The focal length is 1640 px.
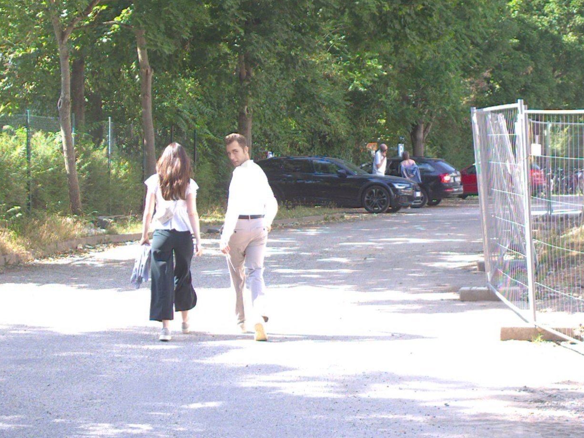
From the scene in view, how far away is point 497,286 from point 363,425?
9.36m

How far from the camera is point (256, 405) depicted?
34.2 ft

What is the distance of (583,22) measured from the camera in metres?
69.5

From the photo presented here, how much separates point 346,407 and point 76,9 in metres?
19.4

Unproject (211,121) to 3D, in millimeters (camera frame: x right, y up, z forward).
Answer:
(-2043, 2460, 41666)

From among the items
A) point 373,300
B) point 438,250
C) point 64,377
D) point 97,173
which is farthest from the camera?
point 97,173

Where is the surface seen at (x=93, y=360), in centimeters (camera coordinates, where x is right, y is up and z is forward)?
(-154, -109, 1263)

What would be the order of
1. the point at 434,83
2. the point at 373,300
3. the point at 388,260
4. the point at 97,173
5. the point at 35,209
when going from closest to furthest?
the point at 373,300
the point at 388,260
the point at 35,209
the point at 97,173
the point at 434,83

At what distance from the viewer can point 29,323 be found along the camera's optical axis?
49.9 ft

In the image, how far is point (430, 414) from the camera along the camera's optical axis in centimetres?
1015

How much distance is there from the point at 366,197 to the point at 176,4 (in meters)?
11.3

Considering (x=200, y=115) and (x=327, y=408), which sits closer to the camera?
(x=327, y=408)

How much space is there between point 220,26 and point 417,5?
4.39 meters

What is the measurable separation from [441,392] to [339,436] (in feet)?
5.69

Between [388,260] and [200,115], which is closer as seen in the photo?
[388,260]

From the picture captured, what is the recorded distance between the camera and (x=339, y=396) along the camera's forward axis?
10854mm

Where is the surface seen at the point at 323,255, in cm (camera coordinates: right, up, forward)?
(45, -52, 2358)

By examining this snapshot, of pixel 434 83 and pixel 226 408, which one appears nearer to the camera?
pixel 226 408

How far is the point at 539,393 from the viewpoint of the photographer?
11.0 metres

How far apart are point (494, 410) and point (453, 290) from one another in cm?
821

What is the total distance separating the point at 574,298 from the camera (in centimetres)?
1708

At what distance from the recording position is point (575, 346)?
13602mm

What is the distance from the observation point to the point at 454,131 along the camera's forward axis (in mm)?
64715
